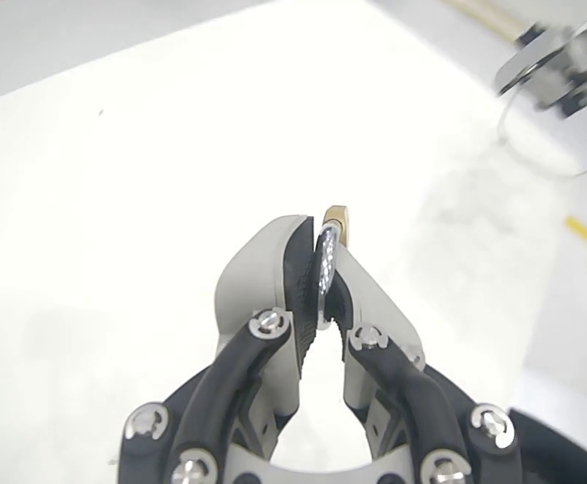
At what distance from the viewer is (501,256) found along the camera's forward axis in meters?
0.426

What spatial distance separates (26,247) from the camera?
0.298 metres

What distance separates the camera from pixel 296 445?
268mm

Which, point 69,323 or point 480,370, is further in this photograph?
point 480,370

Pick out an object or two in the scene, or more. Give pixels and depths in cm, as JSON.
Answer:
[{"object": "silver shackle", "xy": [323, 263], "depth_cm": 11.4}]

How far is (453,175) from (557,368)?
44.27 inches

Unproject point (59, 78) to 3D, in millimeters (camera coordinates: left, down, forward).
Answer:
(257, -179, 395)

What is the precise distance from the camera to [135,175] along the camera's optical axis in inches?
14.07

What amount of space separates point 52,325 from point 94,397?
0.214 ft

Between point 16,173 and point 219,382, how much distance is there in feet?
1.167

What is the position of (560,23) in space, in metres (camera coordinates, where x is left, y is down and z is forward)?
(-2.013, -1.669, 2.380)

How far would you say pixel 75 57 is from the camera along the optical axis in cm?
143.3

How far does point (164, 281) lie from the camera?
31.0 centimetres

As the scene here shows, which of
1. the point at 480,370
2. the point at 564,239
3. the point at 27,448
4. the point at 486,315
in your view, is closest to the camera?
the point at 27,448

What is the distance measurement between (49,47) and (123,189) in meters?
1.546

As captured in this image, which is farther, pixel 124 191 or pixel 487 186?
pixel 487 186

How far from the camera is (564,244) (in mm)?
1451

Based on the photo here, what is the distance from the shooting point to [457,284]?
0.386m
